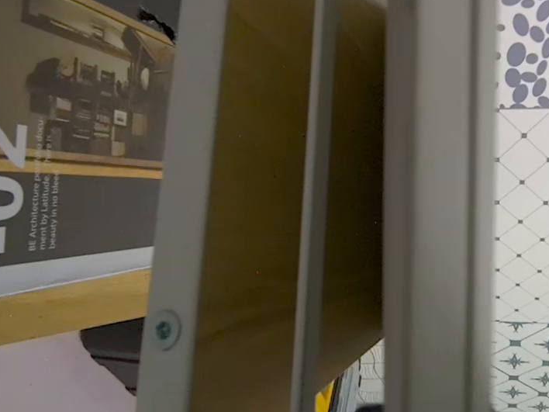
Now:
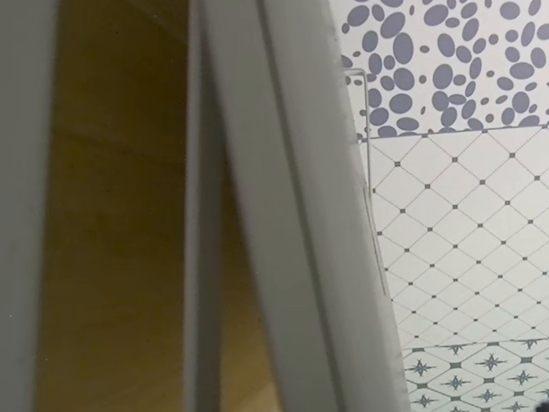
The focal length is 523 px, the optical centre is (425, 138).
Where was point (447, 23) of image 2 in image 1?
[523, 4]
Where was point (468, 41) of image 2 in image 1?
[542, 21]
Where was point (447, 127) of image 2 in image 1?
[518, 103]
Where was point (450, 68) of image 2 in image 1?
[523, 47]
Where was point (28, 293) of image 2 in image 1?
[222, 117]
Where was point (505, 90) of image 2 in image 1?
out of view
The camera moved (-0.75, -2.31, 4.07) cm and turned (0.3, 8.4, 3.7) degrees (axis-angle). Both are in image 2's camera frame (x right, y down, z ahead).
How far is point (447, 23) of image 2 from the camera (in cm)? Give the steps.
In image 1: (523, 4)
Lens distortion: small, but non-square pixels can throw off triangulation
Estimated depth ≈ 40.7 cm
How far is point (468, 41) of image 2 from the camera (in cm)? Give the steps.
In image 1: (542, 21)
Lens distortion: small, but non-square pixels can throw off triangulation
Estimated depth ≈ 42.0 cm
